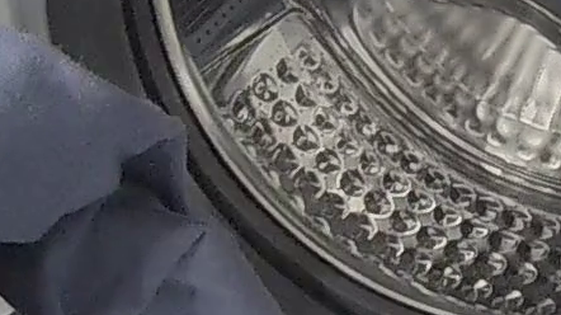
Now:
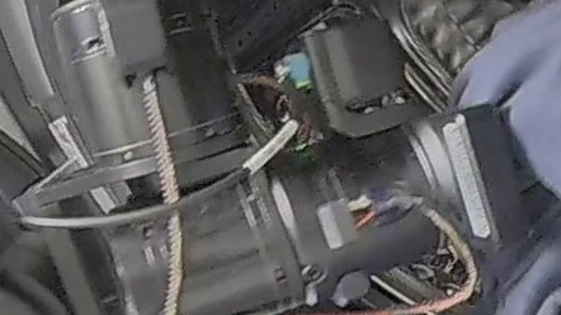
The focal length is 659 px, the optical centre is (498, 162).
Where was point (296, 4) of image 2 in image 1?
[253, 3]
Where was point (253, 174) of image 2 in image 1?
moved
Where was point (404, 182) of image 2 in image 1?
moved
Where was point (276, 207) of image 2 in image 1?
moved
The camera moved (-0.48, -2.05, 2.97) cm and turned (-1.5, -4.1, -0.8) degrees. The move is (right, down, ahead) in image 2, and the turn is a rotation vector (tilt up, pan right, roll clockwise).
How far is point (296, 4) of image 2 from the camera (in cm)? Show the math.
Same point in image 1: (253, 3)
Lens distortion: too large to triangulate
Depth ≈ 47.7 cm
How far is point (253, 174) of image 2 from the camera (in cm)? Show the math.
Same point in image 1: it moved, so can't triangulate
Depth ≈ 20.2 cm
